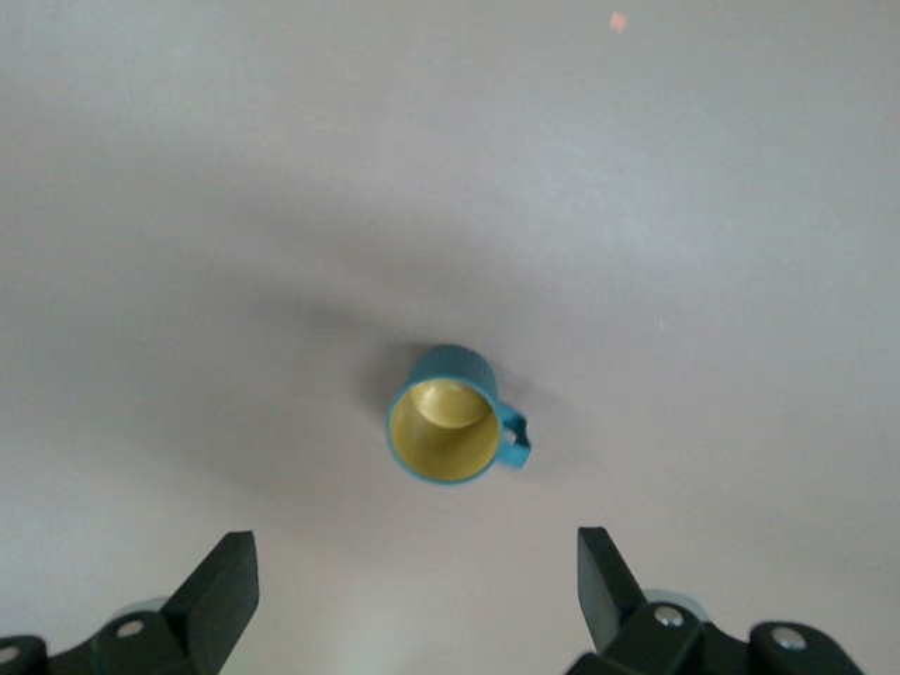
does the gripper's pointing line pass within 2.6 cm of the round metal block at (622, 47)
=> not in frame
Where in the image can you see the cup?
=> (452, 418)
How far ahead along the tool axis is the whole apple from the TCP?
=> not found
